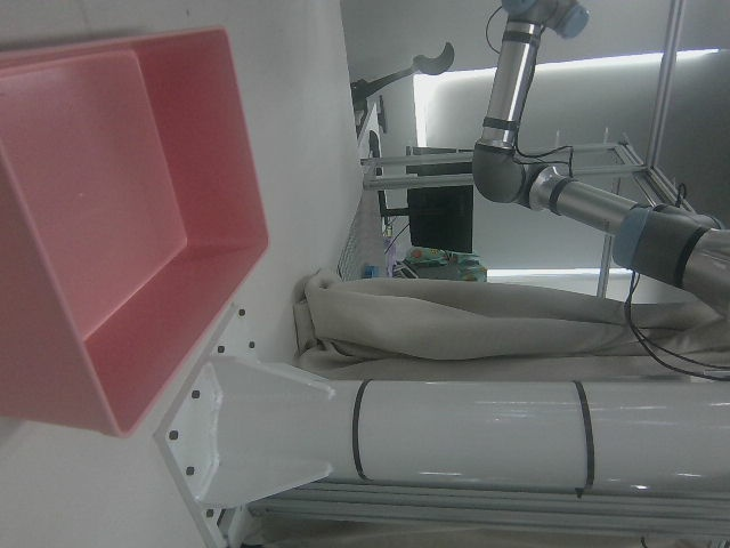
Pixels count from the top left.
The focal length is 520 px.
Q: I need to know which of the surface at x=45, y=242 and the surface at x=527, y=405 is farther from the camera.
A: the surface at x=527, y=405
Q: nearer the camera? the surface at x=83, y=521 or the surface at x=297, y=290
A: the surface at x=83, y=521
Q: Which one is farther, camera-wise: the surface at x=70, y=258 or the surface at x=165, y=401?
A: the surface at x=165, y=401
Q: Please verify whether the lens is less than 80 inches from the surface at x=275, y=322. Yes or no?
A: yes
